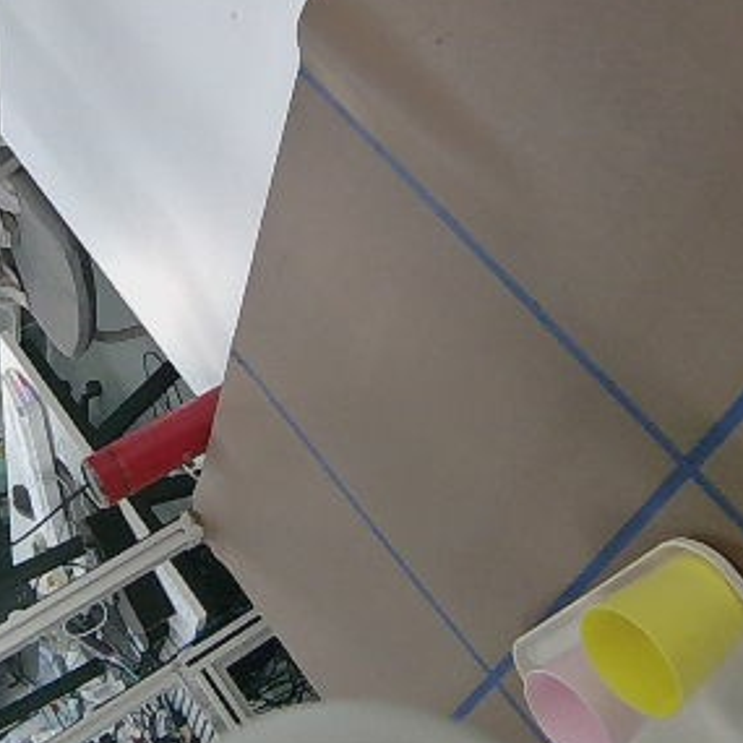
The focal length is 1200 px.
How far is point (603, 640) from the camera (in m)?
0.756
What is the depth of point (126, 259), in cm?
164.7
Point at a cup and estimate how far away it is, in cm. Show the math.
Location: (655, 640)
Endpoints: (608, 686), (720, 573)
Size in the image = sqrt((720 - 608)**2 + (686 - 573)**2) = 159 px
Actual size ~ 9.8 cm
Depth = focal length * actual size / size in the image = 1200 * 9.8 / 159 = 74.0 cm
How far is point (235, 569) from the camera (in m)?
1.493
